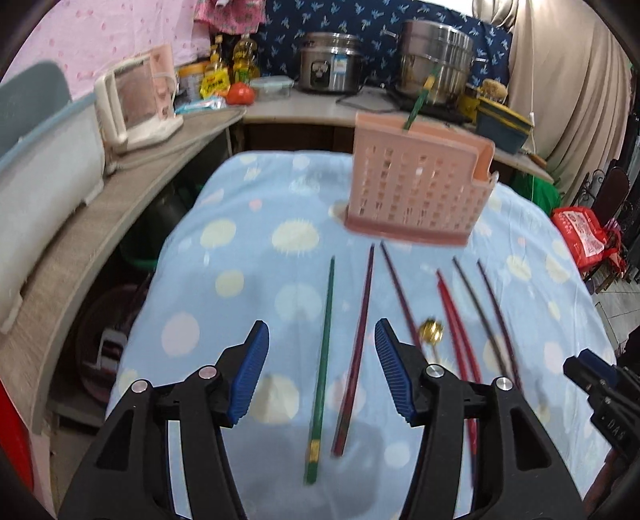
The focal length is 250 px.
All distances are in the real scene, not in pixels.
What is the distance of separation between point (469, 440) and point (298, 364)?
7.22 inches

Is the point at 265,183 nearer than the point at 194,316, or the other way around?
the point at 194,316

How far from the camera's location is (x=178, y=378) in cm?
18.5

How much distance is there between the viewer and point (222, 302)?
0.247 m

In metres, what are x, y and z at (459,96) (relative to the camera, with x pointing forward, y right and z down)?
(0.648, 0.510, -0.599)

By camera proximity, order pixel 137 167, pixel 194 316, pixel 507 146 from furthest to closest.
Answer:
pixel 507 146 > pixel 137 167 > pixel 194 316

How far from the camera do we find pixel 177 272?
27.1 cm

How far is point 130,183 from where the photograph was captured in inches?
11.99

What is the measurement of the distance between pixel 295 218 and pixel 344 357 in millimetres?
202

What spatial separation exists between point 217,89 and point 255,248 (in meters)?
0.736

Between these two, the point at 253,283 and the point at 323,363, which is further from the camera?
the point at 253,283

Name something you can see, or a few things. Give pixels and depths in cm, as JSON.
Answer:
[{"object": "green chopstick", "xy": [322, 360], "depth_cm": 21.2}, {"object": "pink plastic utensil basket", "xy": [416, 188], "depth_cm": 26.1}]

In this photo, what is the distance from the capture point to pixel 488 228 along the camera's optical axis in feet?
1.138

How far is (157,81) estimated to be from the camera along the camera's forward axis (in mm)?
405

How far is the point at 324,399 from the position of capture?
0.617 feet

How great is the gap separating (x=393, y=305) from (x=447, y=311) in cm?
6.5

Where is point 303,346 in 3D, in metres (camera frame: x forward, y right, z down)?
(0.221, -0.016, 0.081)

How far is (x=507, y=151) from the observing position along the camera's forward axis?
60.6 cm
